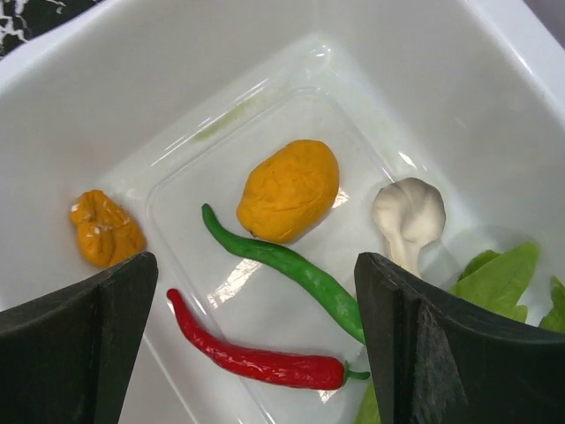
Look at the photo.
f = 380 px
Compute the lateral displacement of the pepper near (302, 371) from the center of the fingertips. Tell me briefly.
Around 28 mm to the right.
gap between jaw tips and the white bin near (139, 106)? Tell me briefly.
Around 196 mm, I'd say.
What's the approach distance from the fingertips to the pepper near (302, 371)? Tell me briefly.
Approx. 12 mm.
